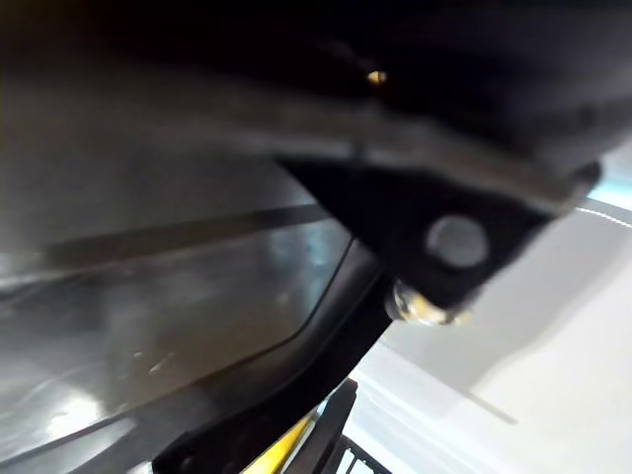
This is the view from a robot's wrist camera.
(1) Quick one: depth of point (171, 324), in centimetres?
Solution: 9.3 centimeters.
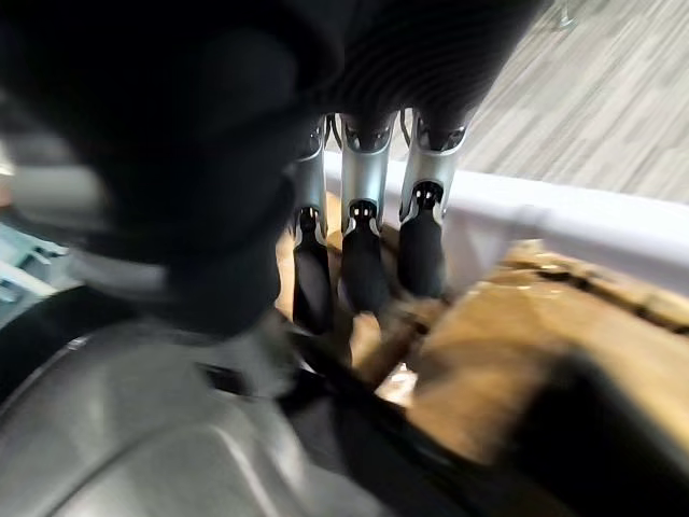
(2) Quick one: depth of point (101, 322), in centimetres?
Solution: 10.2 centimeters.
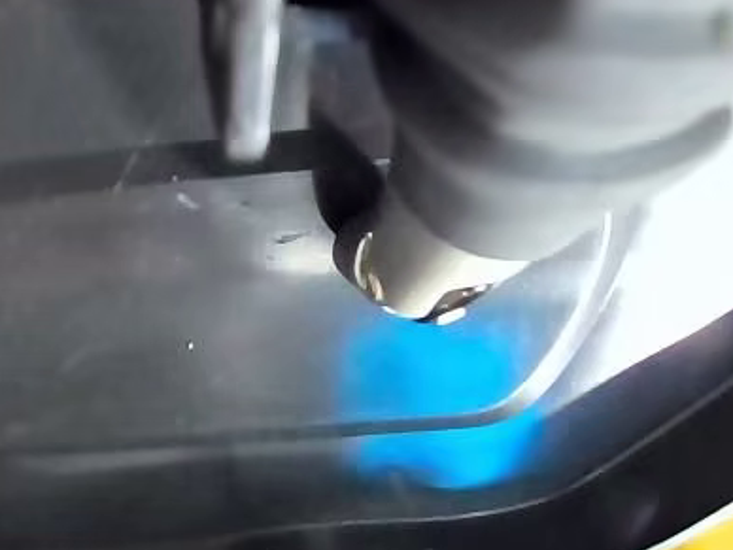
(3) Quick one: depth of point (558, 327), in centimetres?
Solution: 14.3 centimeters.
